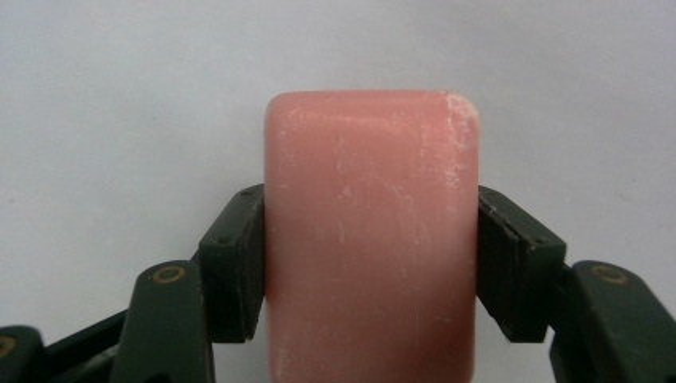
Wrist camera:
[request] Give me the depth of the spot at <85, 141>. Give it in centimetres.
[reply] 12.3 centimetres
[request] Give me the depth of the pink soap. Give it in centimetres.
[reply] 7.9 centimetres
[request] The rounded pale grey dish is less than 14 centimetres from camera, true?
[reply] rounded pale grey dish not visible
